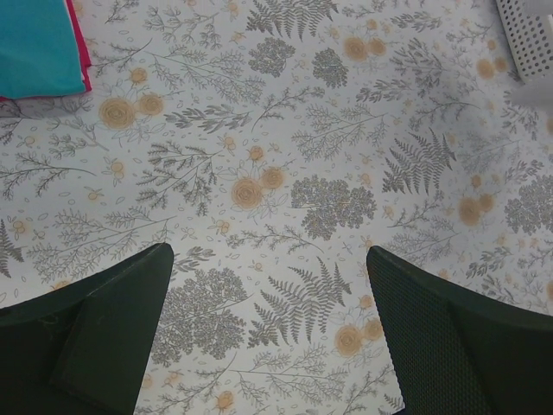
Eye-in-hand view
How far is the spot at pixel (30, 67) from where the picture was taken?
I'd say 32.3cm.

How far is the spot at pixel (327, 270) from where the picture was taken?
I'd say 45.5cm.

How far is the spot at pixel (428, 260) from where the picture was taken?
I'd say 50.5cm.

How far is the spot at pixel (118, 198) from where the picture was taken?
I'd say 38.9cm.

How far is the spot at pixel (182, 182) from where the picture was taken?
I'd say 41.4cm.

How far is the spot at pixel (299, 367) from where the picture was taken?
I'd say 42.6cm.

